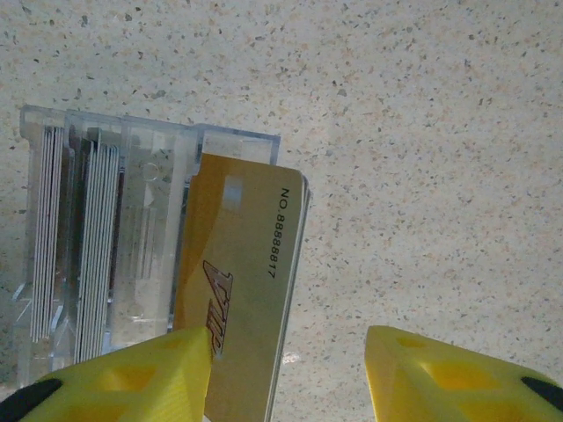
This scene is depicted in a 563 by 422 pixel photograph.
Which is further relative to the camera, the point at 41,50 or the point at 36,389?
the point at 41,50

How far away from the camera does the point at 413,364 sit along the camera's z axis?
0.068 meters

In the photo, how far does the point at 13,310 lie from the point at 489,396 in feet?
0.722

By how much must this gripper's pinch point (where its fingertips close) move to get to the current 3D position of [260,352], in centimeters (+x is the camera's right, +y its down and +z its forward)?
(-0.8, 0.5, 0.6)

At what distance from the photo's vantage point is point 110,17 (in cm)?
16.9

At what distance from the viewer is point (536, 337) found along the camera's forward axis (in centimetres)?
26.6

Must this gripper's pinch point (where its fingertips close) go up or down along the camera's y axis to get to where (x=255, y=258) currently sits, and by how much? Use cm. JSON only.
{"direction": "up", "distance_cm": 2.1}

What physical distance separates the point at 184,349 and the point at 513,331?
0.906 ft

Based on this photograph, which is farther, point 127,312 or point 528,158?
point 528,158

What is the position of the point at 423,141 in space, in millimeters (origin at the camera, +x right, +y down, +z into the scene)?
(89, -46, 216)

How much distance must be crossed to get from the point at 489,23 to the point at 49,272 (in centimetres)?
29.6

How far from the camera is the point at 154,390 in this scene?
0.199 feet

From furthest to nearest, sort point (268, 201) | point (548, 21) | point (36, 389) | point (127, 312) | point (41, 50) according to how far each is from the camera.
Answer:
point (548, 21) > point (127, 312) > point (41, 50) > point (268, 201) > point (36, 389)

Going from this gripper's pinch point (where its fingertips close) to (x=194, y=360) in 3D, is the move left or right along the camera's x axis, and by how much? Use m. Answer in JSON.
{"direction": "left", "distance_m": 0.022}

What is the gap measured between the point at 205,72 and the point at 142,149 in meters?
0.053

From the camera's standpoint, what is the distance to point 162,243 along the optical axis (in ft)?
0.634

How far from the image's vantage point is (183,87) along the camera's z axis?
18.1 cm

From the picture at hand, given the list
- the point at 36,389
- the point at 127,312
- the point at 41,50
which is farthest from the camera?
the point at 127,312

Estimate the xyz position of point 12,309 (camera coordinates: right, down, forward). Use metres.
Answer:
(-0.145, 0.051, 0.183)

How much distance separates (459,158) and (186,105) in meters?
0.173

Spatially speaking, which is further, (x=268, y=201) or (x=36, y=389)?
(x=268, y=201)

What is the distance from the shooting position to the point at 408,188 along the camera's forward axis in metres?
0.220

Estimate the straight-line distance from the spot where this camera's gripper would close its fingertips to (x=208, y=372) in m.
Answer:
0.023

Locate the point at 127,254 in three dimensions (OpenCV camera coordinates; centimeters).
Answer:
(-8.6, 2.2, 19.0)

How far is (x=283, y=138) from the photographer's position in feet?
0.647

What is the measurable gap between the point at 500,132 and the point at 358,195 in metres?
0.107

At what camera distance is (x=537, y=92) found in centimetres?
22.7
